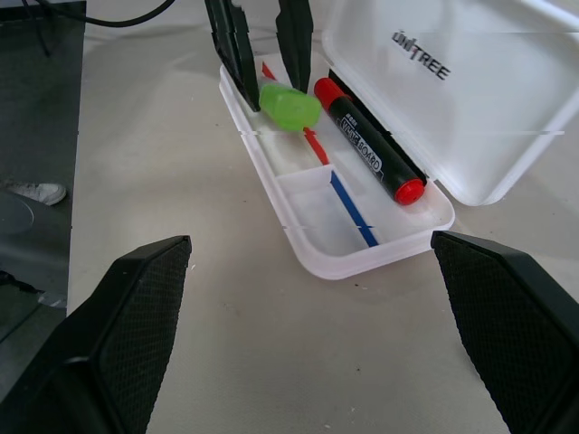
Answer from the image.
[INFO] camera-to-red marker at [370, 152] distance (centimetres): 23.4
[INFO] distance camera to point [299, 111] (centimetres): 19.9
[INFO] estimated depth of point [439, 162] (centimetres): 22.5
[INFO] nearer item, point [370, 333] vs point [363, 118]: point [370, 333]
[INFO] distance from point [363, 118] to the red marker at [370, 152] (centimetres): 2.8
